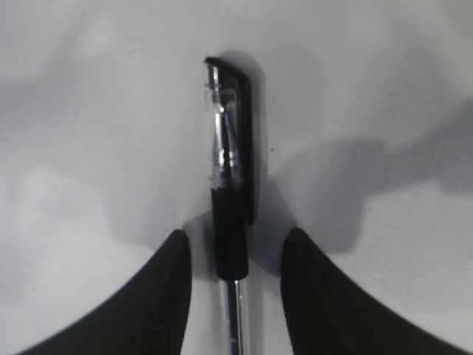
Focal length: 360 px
**which way in the cam pic up or down so the jaws face the pen at (230, 222)**
up

**what is distance of the pen at (230, 222) to the camera
[inches] Round it.**
4 in

